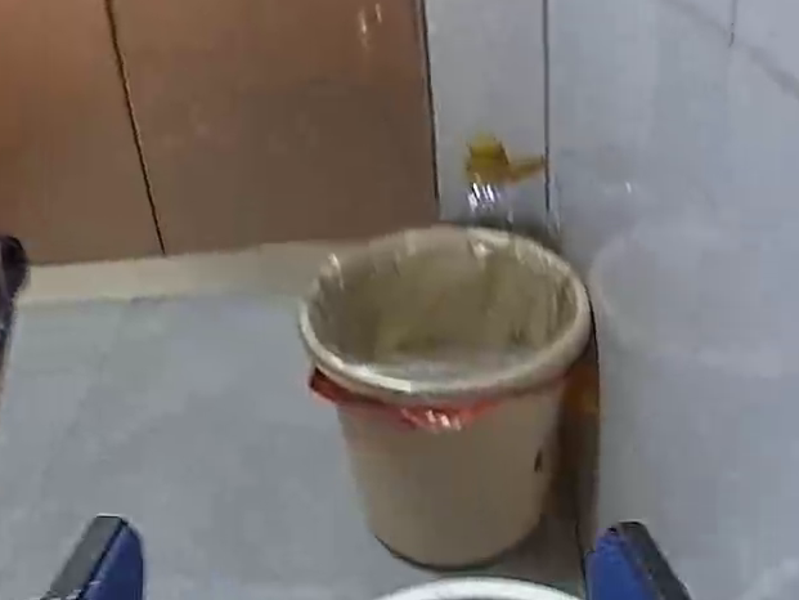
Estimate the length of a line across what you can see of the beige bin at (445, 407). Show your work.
Real size ≈ 36.0 cm
Opposite edges: (427, 229), (495, 560)
Size in the image = √((495 - 427)² + (560 - 229)²) = 338 px
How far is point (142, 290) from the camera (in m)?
1.330
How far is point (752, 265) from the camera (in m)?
0.316
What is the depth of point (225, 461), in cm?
99.7
